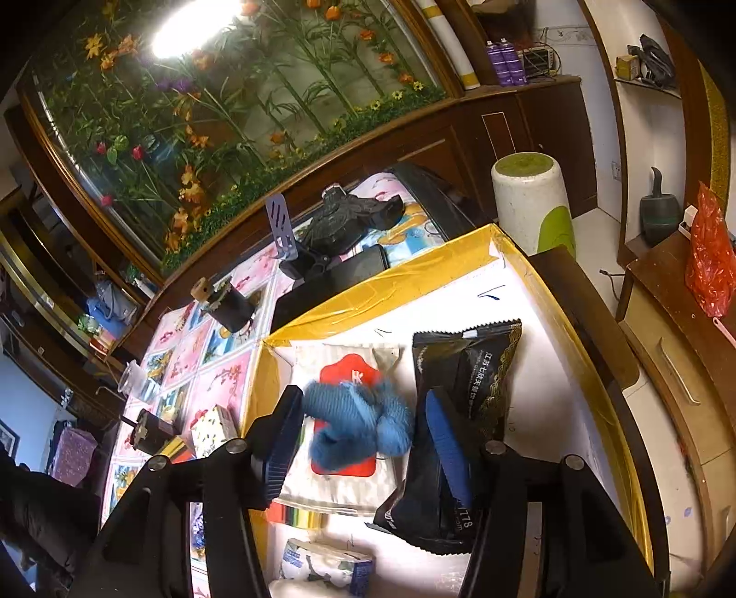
Need depth of the white stool @ <528, 202> from the camera.
1: 79cm 2: 17cm 3: 36cm
-> 1
Estimate the true distance between the black pouch @ <465, 368> and the white stool @ <528, 202>.
1: 92cm 2: 168cm 3: 50cm 4: 28cm
-> 1
Which is nearer to us in this shot, the blue cloth @ <359, 422> or pixel <163, 237>?
1: the blue cloth @ <359, 422> 2: pixel <163, 237>
-> 1
